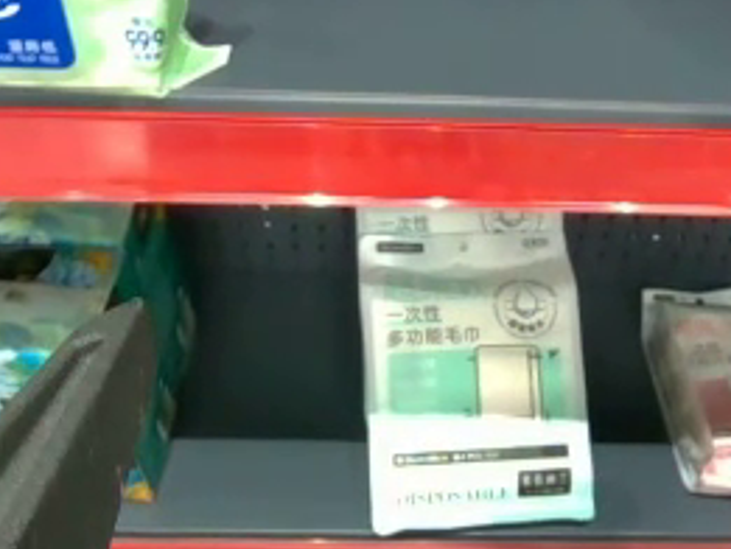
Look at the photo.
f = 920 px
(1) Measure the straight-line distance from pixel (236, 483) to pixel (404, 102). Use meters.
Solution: 0.429
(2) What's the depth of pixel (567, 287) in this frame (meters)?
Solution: 0.733
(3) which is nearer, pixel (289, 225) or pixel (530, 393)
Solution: pixel (530, 393)
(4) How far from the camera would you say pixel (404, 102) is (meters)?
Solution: 0.411
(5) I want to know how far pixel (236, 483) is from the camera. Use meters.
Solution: 0.741
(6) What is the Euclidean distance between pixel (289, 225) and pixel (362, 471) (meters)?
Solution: 0.234
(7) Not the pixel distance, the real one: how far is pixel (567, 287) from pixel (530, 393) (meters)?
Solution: 0.094
